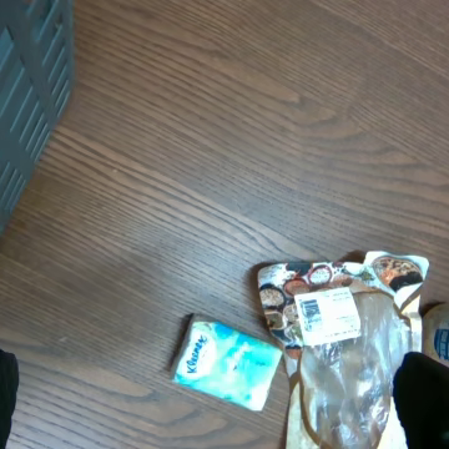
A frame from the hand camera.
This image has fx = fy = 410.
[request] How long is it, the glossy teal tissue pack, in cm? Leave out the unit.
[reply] 7.6
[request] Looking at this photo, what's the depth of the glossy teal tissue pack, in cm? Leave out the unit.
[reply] 30.9
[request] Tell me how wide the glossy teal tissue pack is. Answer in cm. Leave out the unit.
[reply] 5.2
